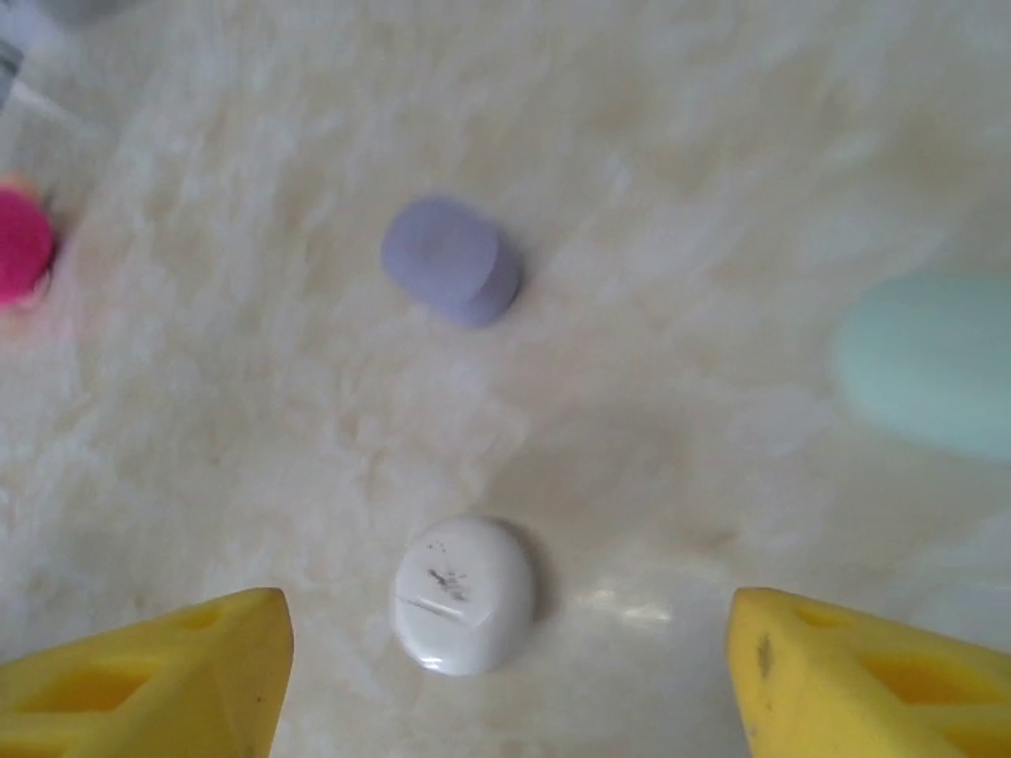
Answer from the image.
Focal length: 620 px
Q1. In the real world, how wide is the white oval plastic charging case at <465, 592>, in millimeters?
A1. 47

